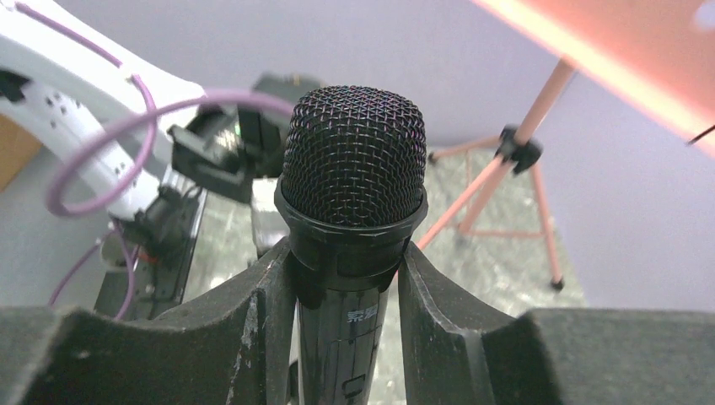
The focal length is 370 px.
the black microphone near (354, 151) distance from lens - 10.3 cm
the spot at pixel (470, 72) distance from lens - 71.9 cm
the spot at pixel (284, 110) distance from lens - 25.2 cm
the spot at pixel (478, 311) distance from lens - 7.6 cm
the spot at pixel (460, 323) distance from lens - 6.7 cm
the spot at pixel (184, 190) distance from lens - 69.6 cm
